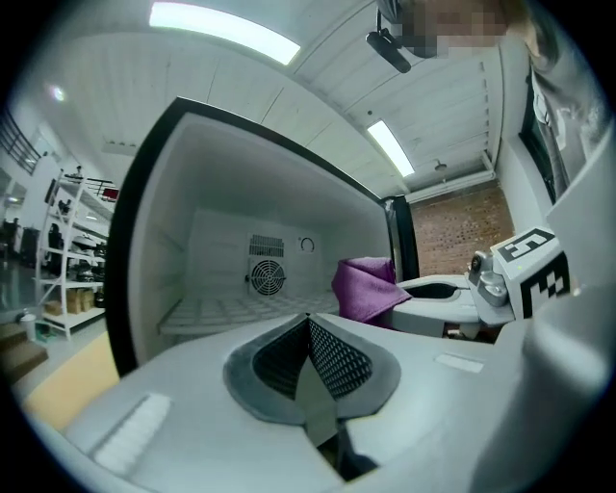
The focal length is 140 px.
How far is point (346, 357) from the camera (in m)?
0.06
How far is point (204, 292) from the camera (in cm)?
24.5
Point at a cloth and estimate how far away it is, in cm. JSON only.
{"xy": [364, 286], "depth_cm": 14.5}
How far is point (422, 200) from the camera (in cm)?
261.7
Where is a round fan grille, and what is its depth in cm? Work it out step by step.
Location: (268, 277)
Edge pixels: (256, 289), (279, 265)
Size in the image = sqrt((279 - 256)^2 + (289 - 265)^2) = 33 px
Physical size: about 7.9 cm
Depth = focal length * physical size / size in the image = 140 * 7.9 / 33 = 33.5 cm
